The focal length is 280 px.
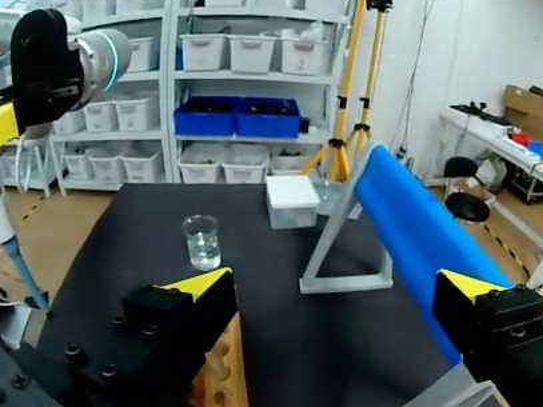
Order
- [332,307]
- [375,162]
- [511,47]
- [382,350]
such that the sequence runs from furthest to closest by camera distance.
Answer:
[511,47]
[332,307]
[382,350]
[375,162]

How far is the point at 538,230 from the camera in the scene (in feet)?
5.574

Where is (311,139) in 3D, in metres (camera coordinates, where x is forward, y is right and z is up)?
(1.865, 0.266, 0.435)

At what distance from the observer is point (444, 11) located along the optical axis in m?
1.777

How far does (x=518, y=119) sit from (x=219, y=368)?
11.288ft

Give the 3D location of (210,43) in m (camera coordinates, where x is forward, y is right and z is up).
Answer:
(1.483, -0.419, 0.936)

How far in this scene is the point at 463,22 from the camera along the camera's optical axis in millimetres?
1810

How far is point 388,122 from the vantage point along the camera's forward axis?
92.44 inches

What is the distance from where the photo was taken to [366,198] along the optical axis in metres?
0.317

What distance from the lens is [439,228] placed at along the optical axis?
18.5 cm

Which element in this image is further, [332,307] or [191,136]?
[191,136]

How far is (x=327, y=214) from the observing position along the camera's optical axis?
0.613 m

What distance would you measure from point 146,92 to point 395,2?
2.224 m

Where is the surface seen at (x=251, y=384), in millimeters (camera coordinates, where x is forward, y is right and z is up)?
(320, -41, -241)

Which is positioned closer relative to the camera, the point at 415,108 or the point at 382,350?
the point at 382,350

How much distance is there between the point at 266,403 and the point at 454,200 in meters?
1.692

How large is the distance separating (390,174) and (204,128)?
1660 mm

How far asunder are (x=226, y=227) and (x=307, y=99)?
191.7 centimetres

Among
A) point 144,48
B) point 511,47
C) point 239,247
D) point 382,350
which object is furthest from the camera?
point 511,47

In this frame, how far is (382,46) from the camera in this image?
6.496ft

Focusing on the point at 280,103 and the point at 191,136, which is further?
the point at 280,103

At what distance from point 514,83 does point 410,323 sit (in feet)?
11.142

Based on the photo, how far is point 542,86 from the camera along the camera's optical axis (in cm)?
206.4
